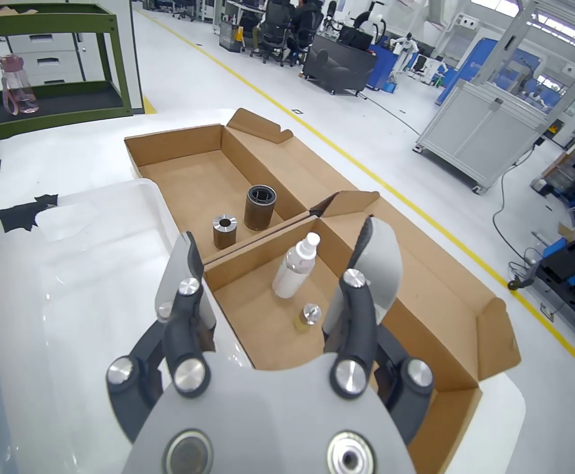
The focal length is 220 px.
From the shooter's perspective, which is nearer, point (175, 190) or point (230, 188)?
point (175, 190)

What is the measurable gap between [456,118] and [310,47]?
2434mm

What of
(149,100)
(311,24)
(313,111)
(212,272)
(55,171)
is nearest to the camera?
(212,272)

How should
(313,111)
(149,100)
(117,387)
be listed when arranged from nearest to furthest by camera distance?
(117,387), (149,100), (313,111)

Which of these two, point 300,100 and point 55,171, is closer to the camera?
point 55,171

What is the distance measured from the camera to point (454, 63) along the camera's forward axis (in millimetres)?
5463

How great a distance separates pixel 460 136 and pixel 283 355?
3.136 m

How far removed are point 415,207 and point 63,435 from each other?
84.56 inches

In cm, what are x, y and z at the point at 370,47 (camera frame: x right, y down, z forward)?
(153.7, -306.4, 343.3)

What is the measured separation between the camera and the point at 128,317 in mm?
281

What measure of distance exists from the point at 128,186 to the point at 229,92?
2.560 metres

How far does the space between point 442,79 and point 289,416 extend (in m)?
8.776

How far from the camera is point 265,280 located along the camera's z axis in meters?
0.356

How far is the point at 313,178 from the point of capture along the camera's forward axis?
0.571 m

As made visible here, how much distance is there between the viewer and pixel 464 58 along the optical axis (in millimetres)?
5243

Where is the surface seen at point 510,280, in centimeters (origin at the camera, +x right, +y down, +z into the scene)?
(176.1, 39.7, 149.0)

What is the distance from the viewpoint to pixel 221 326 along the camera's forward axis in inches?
8.34

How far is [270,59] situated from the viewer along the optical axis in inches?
149.85

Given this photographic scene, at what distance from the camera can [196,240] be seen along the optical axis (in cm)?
37.4

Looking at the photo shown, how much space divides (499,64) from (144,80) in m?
3.616

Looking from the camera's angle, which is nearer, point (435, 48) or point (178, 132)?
point (178, 132)

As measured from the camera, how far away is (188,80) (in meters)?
2.321

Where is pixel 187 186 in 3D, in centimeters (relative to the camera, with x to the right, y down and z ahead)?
(-19.5, -8.9, 44.8)
